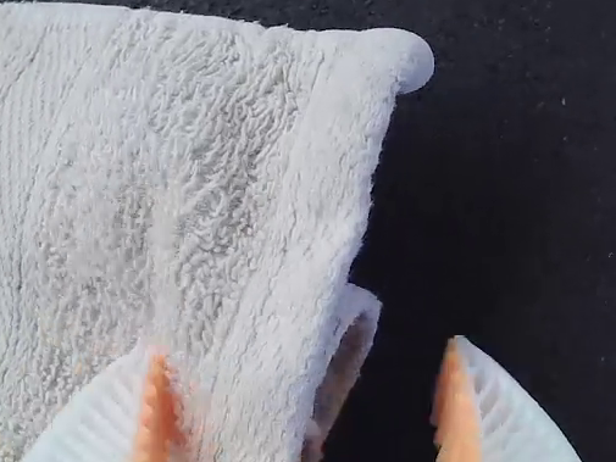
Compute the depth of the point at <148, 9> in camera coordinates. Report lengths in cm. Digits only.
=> 14
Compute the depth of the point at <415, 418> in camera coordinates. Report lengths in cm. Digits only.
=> 11
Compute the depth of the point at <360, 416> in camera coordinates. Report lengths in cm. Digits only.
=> 12
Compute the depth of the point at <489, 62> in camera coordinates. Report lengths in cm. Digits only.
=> 12
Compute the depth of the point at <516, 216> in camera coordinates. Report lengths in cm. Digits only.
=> 12
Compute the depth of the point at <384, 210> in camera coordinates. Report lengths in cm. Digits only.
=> 12
